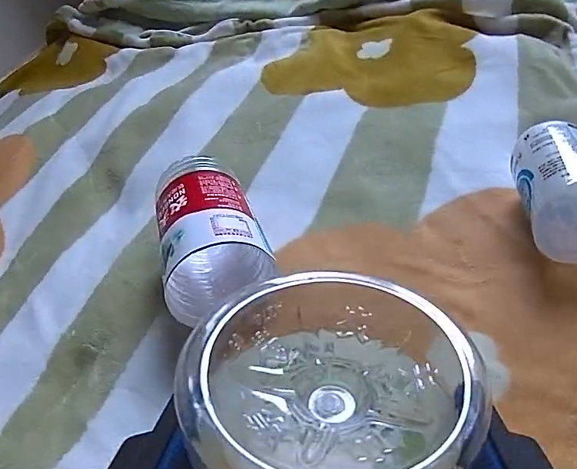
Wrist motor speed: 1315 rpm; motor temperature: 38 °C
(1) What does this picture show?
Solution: A clear round container is close to the camera, with a red-and-white-labelled clear container and another labelled container lying on a striped, flower-patterned blanket.
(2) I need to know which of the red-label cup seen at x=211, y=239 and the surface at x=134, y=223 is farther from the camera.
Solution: The surface at x=134, y=223.
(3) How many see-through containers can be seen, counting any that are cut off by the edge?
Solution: Three.
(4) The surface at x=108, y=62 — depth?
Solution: 684 millimeters.
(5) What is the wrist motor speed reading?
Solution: 1315 rpm
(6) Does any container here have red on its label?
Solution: Yes, one does.
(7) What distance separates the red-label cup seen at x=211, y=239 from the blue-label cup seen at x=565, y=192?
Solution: 191 millimeters.
